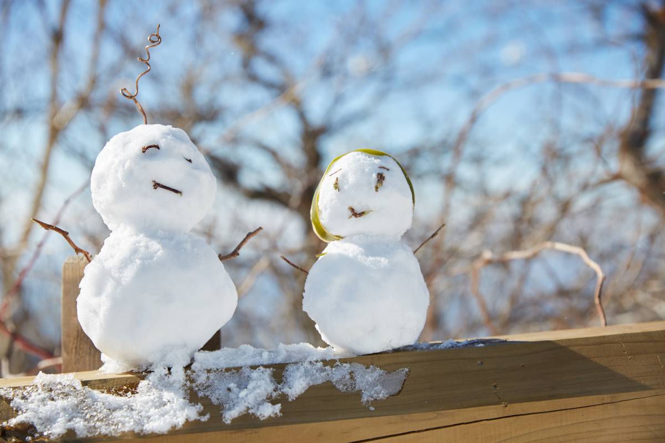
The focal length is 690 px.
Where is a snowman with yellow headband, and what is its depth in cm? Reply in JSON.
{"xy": [364, 257], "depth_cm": 42.5}
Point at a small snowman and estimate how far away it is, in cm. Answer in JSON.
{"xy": [153, 248], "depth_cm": 39.0}
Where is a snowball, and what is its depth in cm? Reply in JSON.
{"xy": [154, 296], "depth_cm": 37.9}
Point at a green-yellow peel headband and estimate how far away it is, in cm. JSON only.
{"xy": [315, 201], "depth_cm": 45.8}
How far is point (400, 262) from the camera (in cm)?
42.8
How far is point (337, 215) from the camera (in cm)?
43.8
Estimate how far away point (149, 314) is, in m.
0.377
